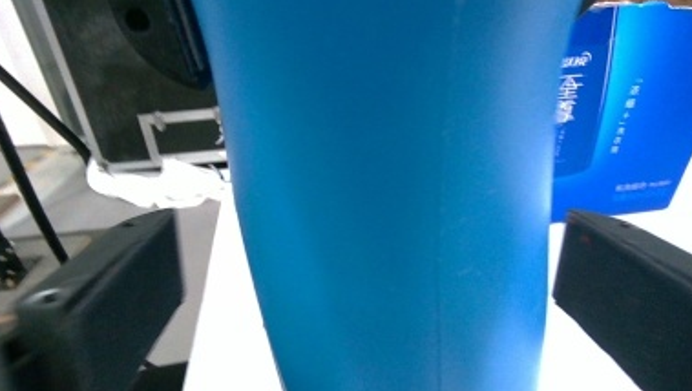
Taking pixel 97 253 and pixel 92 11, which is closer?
pixel 97 253

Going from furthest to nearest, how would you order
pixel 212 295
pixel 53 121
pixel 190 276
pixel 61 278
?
pixel 53 121 → pixel 190 276 → pixel 212 295 → pixel 61 278

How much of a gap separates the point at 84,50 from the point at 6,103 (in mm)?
1150

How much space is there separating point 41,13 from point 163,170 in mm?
735

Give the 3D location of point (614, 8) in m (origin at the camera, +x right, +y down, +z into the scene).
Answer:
(0.165, -0.115, 0.250)

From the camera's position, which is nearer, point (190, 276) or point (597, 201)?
point (597, 201)

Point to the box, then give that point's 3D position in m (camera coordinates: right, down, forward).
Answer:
(629, 99), at (0.198, -0.067, 0.284)

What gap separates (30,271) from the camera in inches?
51.45

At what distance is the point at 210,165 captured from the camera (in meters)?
1.861

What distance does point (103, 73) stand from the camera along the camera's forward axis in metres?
1.594

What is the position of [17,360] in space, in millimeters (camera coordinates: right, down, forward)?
(-45, 23, 52)

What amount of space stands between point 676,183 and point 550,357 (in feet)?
0.702

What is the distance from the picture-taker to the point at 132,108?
5.516 feet

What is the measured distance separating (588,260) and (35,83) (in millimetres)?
2730

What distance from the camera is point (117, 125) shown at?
171.2 centimetres

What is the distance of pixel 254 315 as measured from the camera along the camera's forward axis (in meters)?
0.258

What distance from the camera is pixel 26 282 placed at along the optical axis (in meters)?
1.255

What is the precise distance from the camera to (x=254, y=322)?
25.2 centimetres

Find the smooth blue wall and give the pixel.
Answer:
(391, 201)
